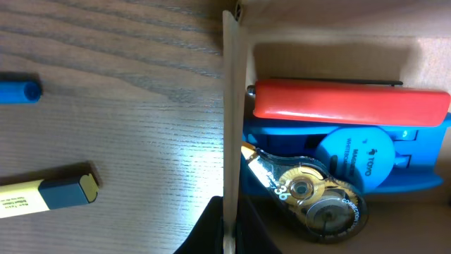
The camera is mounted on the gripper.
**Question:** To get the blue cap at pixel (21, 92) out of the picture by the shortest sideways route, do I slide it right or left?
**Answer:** left

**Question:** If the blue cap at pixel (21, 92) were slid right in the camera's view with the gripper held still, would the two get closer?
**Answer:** yes

